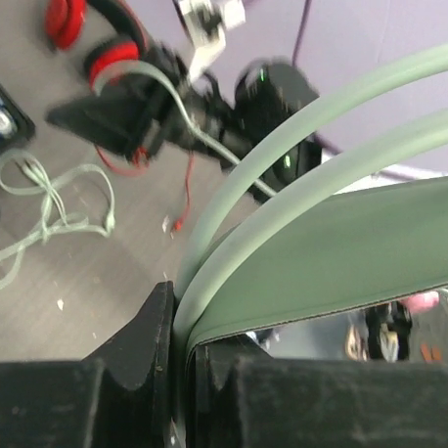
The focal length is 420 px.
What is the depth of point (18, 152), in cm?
57.4
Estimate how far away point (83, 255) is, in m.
0.599
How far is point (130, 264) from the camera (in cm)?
64.7
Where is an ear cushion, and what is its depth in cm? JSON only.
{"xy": [117, 49], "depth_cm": 64.2}
